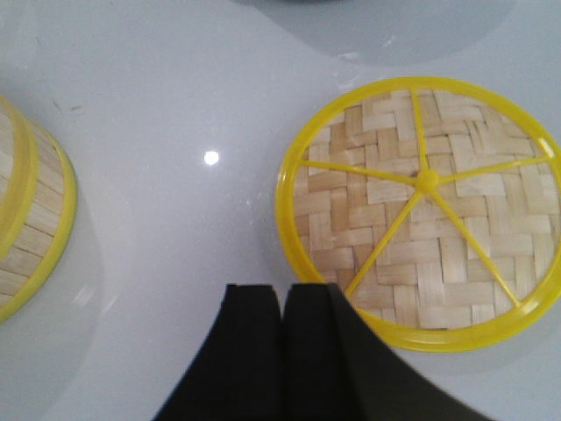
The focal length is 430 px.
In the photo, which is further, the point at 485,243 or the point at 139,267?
the point at 139,267

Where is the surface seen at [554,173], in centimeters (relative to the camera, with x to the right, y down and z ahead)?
(20.1, -2.0, 31.7)

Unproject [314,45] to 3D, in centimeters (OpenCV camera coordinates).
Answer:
(3.5, -14.9, 41.6)

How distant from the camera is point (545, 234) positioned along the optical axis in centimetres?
29.9

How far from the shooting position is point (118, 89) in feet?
1.390

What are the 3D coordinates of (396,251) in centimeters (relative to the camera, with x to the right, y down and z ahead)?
(8.2, 3.5, 29.8)

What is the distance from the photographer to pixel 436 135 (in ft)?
1.067

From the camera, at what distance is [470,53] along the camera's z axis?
1.284ft

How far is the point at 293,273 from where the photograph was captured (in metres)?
0.336

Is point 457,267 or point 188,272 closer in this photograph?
point 457,267

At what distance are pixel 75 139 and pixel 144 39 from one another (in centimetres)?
12.5

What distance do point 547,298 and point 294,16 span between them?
329 mm

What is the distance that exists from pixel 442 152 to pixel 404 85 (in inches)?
3.02

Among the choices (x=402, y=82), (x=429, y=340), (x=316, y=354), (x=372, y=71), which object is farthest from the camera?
(x=372, y=71)

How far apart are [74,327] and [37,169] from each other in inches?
4.94

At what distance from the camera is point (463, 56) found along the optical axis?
39.1cm

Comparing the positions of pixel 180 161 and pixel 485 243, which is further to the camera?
pixel 180 161

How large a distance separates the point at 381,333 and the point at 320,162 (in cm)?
13.3

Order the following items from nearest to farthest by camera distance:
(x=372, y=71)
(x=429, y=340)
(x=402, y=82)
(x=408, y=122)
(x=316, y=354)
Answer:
(x=316, y=354) < (x=429, y=340) < (x=408, y=122) < (x=402, y=82) < (x=372, y=71)

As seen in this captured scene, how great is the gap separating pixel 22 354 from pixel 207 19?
34.7 centimetres

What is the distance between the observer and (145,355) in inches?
12.79

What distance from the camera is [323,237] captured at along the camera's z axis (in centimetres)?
31.6

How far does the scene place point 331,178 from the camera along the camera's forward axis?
12.93 inches
